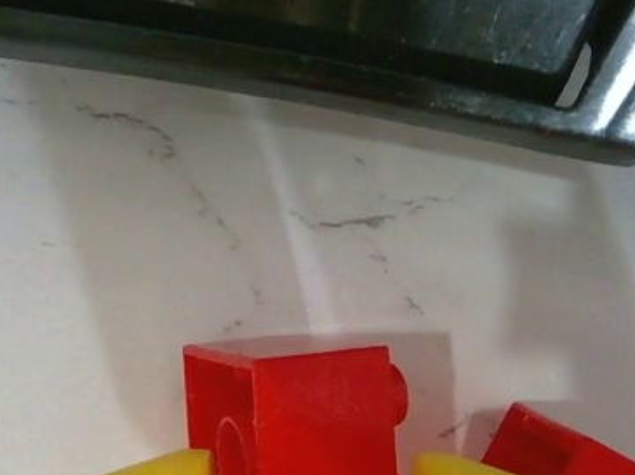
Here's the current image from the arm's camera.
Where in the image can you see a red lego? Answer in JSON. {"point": [301, 435]}
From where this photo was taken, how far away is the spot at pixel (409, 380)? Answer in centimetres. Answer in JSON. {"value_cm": 11.8}
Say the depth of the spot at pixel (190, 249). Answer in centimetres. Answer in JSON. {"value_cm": 11.7}
